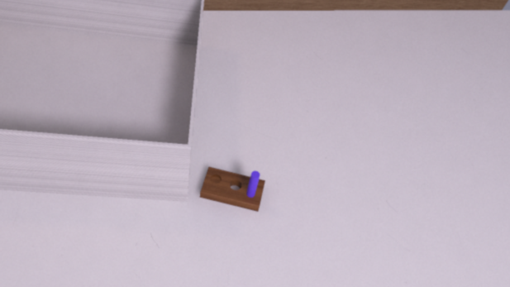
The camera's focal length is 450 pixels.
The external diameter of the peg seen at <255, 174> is 1.0 centimeters.
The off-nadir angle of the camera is 41°.
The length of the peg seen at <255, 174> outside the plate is 3.9 centimeters.
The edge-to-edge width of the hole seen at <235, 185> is 1.5 centimeters.
